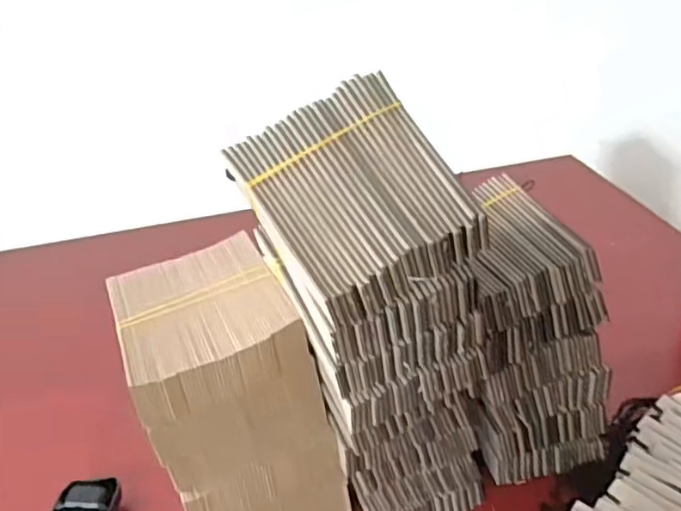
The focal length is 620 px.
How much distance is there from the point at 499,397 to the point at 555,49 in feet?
3.179

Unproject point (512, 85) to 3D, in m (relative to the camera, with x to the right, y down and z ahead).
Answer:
(0.351, -0.346, 1.247)

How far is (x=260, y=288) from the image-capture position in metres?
0.407

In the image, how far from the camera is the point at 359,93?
0.357 metres

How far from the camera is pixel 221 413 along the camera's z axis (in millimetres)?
369

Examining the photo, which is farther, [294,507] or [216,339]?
[294,507]

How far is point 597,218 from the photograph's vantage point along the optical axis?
850mm

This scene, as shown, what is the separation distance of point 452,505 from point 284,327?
22.9 centimetres

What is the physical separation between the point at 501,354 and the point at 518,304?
41 millimetres

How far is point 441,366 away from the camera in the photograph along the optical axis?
37.0 centimetres

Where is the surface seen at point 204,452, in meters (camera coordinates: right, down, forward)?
(-0.082, 0.119, 0.377)

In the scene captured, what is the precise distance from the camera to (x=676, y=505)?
1.488ft

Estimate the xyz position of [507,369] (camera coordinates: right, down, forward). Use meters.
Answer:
(0.120, 0.082, 0.439)

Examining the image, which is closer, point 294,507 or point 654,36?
point 294,507

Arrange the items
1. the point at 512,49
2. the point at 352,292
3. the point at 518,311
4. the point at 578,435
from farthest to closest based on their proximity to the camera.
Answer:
the point at 512,49, the point at 578,435, the point at 518,311, the point at 352,292

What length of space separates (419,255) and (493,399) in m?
0.199

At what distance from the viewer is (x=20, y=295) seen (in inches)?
43.88

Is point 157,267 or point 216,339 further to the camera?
point 157,267

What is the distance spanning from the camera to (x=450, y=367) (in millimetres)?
374

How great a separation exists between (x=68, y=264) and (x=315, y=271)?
3.399 ft

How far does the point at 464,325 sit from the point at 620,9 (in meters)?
1.095

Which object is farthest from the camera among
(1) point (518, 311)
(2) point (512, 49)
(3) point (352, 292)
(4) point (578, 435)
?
(2) point (512, 49)

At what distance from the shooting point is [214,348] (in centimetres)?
36.0
